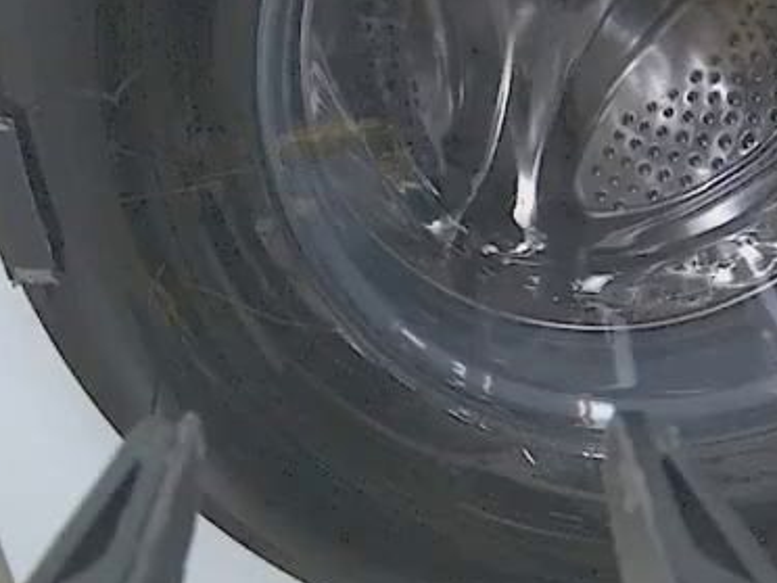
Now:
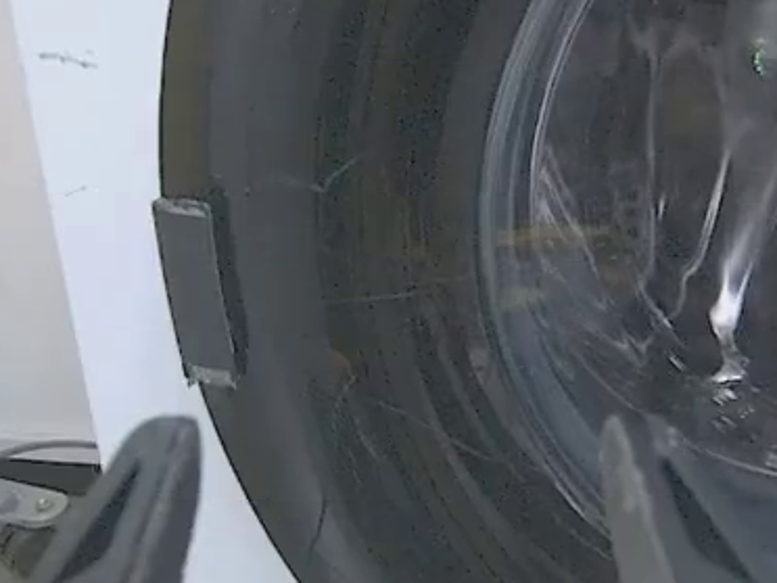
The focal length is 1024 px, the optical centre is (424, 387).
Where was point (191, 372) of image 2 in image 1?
[14, 275]
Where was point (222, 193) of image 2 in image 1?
[18, 109]
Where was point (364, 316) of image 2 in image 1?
[164, 210]
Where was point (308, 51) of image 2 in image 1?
out of view
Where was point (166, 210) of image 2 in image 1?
out of view
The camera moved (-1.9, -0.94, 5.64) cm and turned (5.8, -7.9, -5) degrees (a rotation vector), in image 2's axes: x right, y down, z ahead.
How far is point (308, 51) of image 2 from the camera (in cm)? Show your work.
Match in image 1: out of view, so can't triangulate
Depth by eye ≈ 29.1 cm
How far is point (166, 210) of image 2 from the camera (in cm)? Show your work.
Match in image 1: out of view, so can't triangulate
Depth by eye ≈ 30.1 cm
